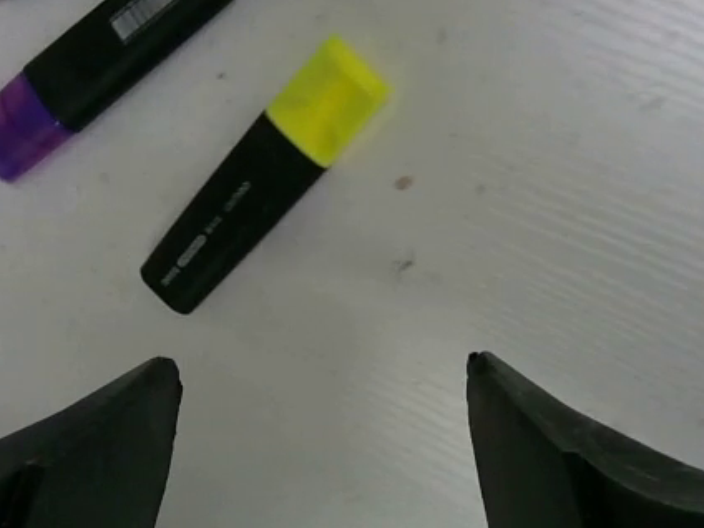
Prompt: Is the marker at pixel 299,136 less than 0.17 metres from where the fingers end? (Y/N)
Response: Y

